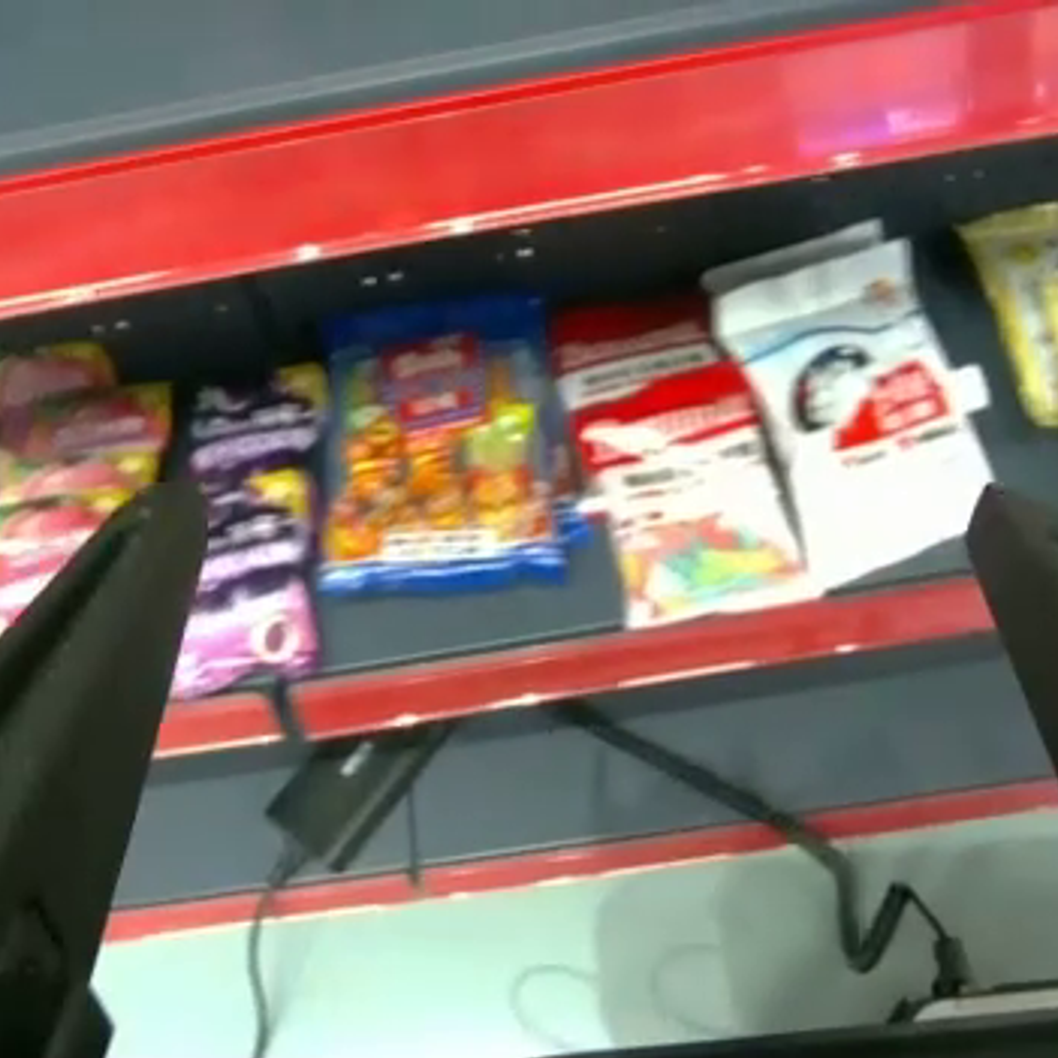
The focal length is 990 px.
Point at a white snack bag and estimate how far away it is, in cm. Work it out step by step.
Pixel: (827, 333)
Edges: (805, 268), (916, 552)
Apparent size = √((916 - 805)² + (552 - 268)²) = 305 px
True size ≈ 20.9 cm
Distance = focal length · true size / apparent size = 990 · 20.9 / 305 = 67.8 cm
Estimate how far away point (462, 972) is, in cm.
101.2
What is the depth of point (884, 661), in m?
1.030
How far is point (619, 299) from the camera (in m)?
0.770
